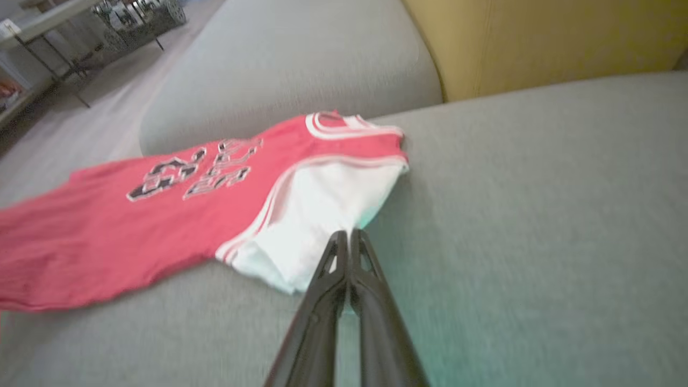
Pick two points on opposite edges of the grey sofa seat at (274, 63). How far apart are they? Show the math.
Real size ≈ 51.7 cm
Edge pixels: (166, 82), (420, 38)
Size in pixels = sqrt((420 - 166)^2 + (82 - 38)^2) = 258 px
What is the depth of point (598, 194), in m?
0.182
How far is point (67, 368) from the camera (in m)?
0.179
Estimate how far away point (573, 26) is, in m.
0.280
